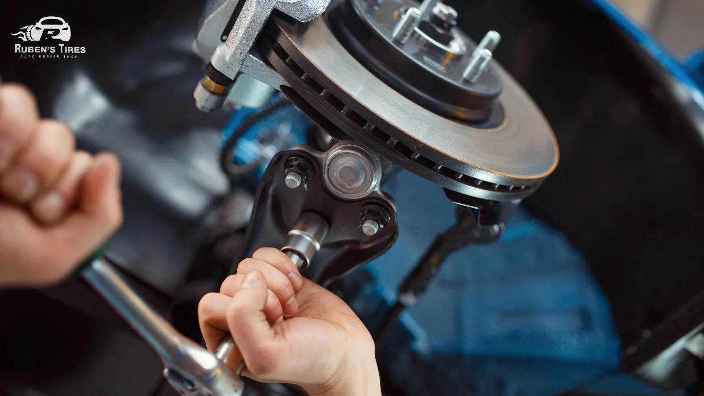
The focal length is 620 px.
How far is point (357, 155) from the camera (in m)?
0.534
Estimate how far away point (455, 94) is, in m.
0.606
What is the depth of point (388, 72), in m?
0.580
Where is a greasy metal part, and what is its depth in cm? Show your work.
Position in the image: (416, 125)
Edge pixels: (268, 55), (547, 175)
Apparent size = √((547 - 268)² + (175 - 55)²) = 304 px
Actual size ≈ 26.0 cm
Distance = focal length · actual size / apparent size = 620 · 26.0 / 304 = 53.0 cm
